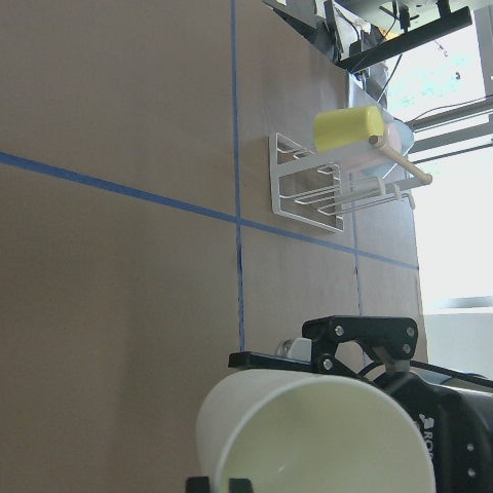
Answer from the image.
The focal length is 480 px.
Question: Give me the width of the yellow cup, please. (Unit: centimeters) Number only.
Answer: 5.2

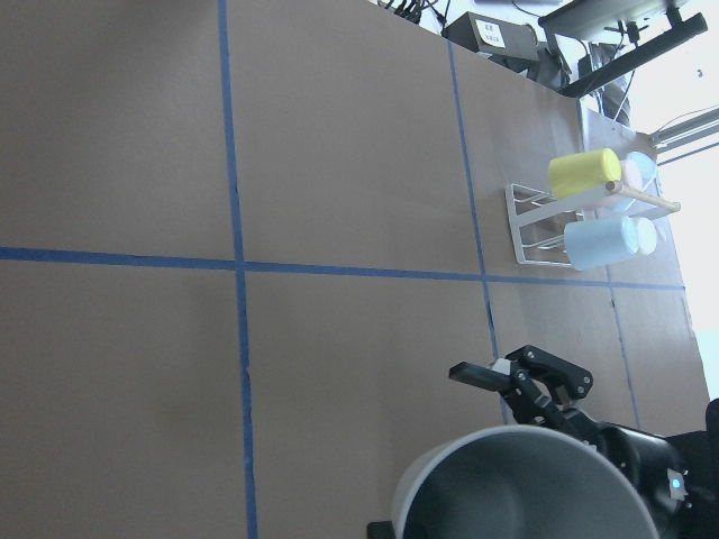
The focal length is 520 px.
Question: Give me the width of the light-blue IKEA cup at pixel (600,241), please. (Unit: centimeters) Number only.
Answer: 6.8

